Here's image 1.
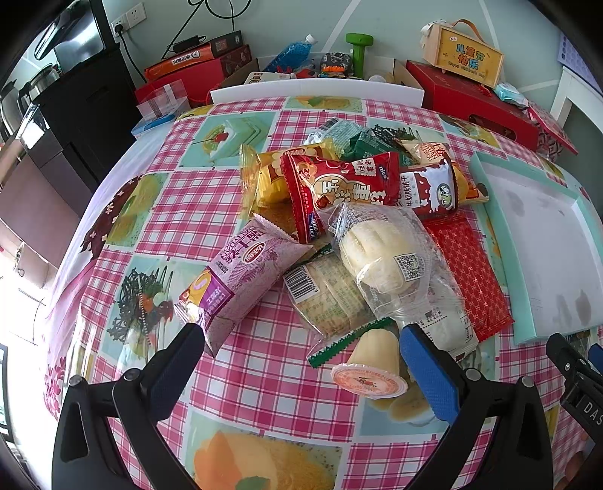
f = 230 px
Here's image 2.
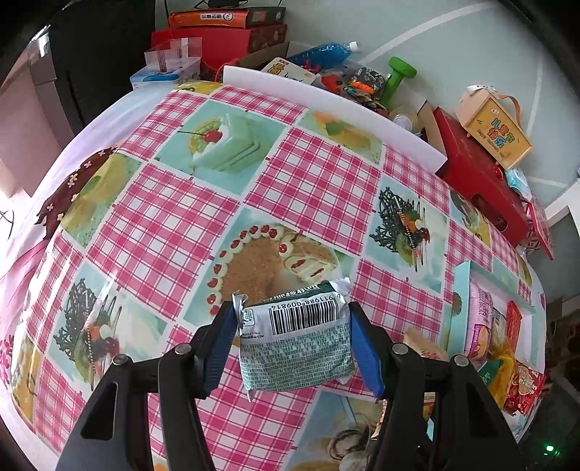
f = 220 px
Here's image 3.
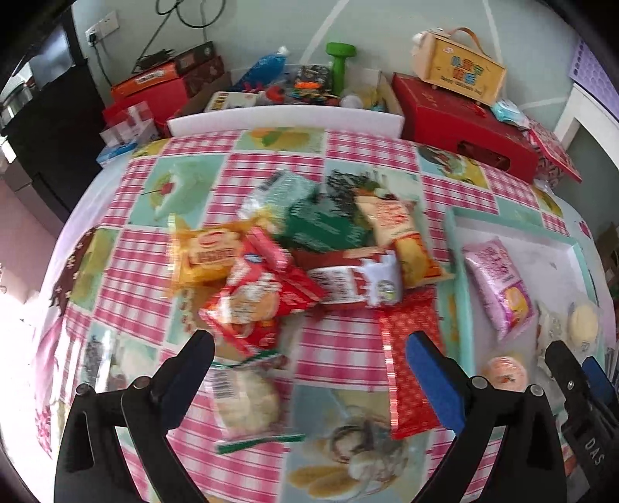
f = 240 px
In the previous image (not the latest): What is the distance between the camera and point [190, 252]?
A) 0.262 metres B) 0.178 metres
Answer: B) 0.178 metres
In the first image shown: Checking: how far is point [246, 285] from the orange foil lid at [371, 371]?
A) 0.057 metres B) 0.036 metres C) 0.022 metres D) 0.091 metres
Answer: D) 0.091 metres
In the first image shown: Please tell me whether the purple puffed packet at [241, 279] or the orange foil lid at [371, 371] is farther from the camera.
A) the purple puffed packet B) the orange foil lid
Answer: A) the purple puffed packet
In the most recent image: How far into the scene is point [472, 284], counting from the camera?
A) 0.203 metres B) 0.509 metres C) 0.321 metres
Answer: A) 0.203 metres
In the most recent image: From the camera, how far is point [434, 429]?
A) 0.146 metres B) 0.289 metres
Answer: A) 0.146 metres
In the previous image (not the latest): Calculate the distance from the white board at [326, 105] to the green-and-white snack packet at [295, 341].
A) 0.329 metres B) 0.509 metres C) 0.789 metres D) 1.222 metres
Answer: A) 0.329 metres
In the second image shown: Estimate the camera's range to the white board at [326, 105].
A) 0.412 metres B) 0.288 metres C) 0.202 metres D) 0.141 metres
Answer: B) 0.288 metres
